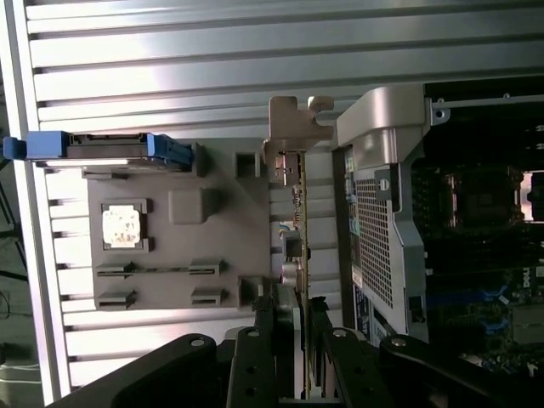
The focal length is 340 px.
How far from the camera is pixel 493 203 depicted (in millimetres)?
398

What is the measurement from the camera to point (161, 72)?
40.4 cm

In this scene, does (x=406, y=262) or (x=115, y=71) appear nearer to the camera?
(x=406, y=262)

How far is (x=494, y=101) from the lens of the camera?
244 mm

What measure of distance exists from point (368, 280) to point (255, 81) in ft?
0.871

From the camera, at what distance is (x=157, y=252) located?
16.13 inches

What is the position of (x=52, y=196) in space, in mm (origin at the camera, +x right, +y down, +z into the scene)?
(-271, -14, 411)

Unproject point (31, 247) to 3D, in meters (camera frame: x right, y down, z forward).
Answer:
(-0.299, 0.050, 0.414)

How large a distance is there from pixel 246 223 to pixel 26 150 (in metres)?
0.231

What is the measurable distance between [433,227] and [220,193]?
25.9 cm

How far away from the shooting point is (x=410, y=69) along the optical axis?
40.7cm

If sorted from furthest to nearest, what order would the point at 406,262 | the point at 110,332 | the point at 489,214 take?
the point at 110,332
the point at 489,214
the point at 406,262

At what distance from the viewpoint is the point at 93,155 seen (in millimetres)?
255

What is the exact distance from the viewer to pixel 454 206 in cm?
39.6

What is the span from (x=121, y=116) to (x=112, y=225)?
5.29 inches

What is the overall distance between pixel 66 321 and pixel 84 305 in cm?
3.2

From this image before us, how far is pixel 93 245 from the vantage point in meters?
0.406

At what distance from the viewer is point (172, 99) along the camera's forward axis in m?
0.406

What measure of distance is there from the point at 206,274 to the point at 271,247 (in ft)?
0.282

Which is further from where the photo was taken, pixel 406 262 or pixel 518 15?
pixel 518 15

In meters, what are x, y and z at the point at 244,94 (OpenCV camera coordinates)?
(-0.032, -0.138, 0.406)

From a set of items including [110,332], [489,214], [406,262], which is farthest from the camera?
[110,332]
